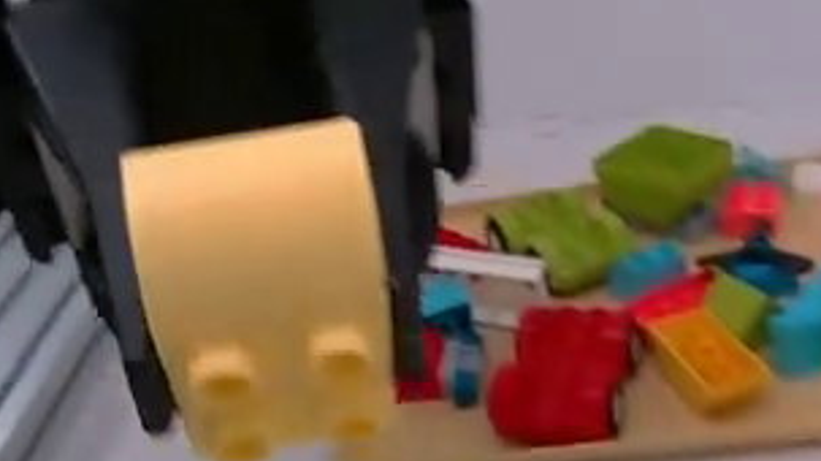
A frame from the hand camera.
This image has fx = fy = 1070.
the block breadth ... 3.0 cm
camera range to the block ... 13.4 cm
